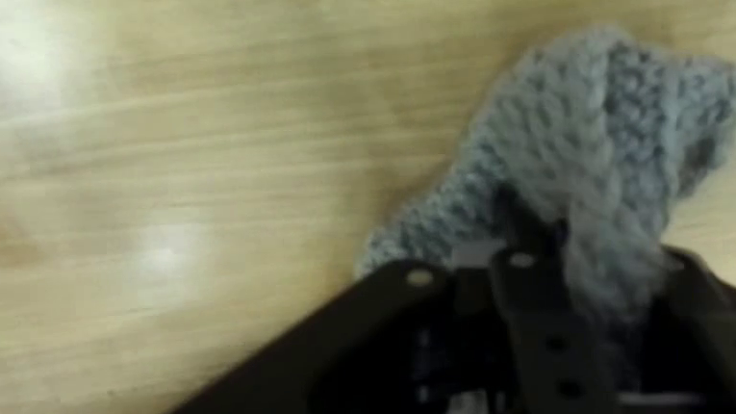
Of point [105, 172] and point [469, 5], the camera is closer to point [469, 5].
Point [105, 172] and point [296, 241] are 4.8 centimetres apart.
The actual distance between point [341, 64] and point [725, 369] is close to 9.7 centimetres.
As for point [296, 241] and point [292, 398], the farther away is point [296, 241].
Point [725, 369] has a depth from the camera of 8.9 centimetres.
From the lens, point [341, 64] is about 15.2 centimetres away.
